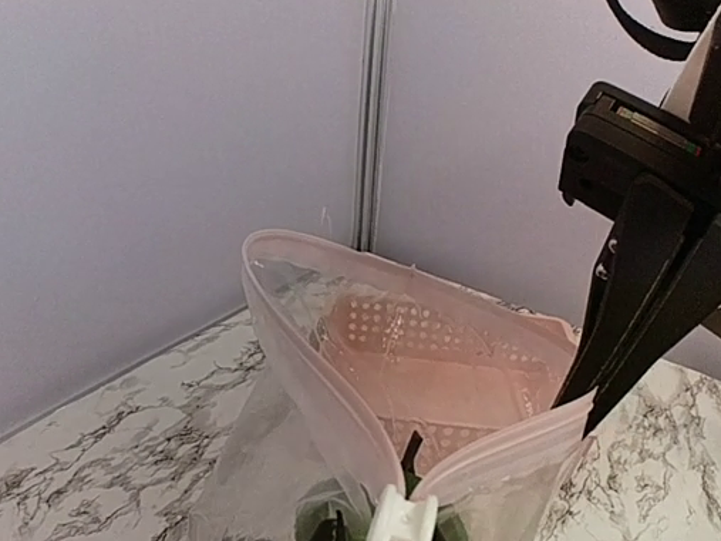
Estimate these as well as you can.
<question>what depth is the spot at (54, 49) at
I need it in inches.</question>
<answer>Depth: 15.1 in.</answer>
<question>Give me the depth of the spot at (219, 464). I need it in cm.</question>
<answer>Somewhere near 42.6 cm.</answer>
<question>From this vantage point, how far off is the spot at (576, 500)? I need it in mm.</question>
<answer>400 mm or so.</answer>
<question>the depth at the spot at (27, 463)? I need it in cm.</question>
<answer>39.1 cm or so.</answer>
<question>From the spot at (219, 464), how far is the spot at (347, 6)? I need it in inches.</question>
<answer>About 27.3 in apart.</answer>
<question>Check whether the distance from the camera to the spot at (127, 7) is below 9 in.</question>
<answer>No</answer>
